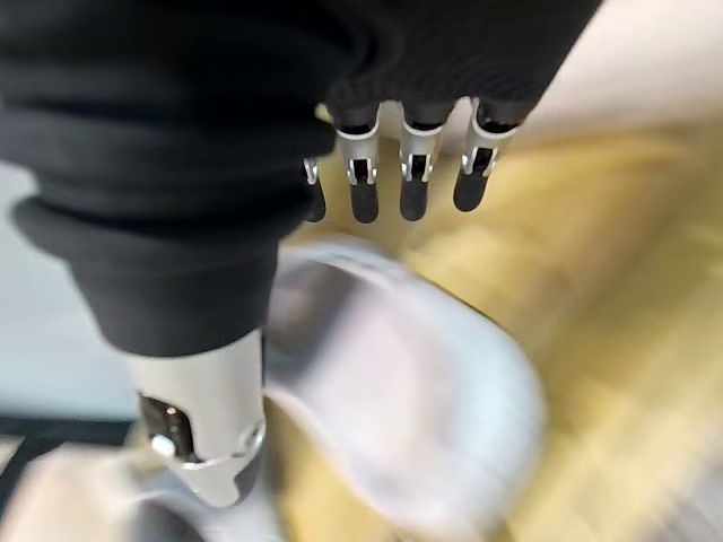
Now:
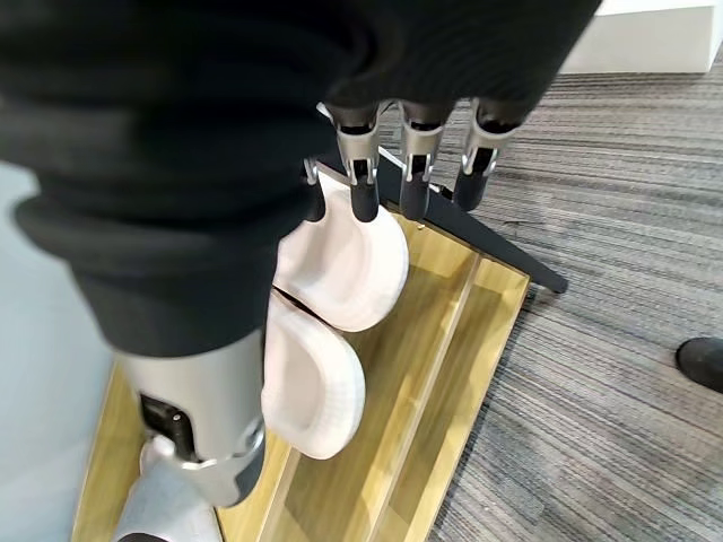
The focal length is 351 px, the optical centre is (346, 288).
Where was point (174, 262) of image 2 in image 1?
on the gripper
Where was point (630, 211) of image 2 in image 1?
out of view
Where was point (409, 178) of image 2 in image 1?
on the gripper
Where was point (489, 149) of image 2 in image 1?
on the gripper
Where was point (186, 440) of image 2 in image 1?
on the gripper
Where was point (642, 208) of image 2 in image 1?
out of view
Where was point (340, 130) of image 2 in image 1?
on the gripper
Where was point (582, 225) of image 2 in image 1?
out of view
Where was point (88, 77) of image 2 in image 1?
on the gripper
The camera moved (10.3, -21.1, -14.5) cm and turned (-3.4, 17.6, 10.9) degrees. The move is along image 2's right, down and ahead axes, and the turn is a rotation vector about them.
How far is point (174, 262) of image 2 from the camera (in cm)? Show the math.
Match in image 1: it moves with the camera, so can't triangulate
Estimated depth ≈ 4.7 cm
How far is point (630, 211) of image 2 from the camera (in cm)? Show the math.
Match in image 1: out of view, so can't triangulate
Estimated depth ≈ 52.6 cm
